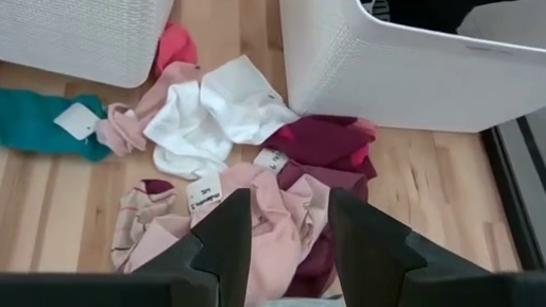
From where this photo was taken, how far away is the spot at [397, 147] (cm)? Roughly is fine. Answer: about 52 centimetres
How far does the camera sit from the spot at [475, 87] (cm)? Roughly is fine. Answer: about 40 centimetres
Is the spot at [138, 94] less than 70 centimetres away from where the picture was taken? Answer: yes
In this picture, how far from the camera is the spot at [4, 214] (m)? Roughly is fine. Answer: about 0.34 metres
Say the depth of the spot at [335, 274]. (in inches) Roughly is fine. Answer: about 15 inches
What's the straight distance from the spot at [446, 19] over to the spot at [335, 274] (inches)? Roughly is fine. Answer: about 13 inches
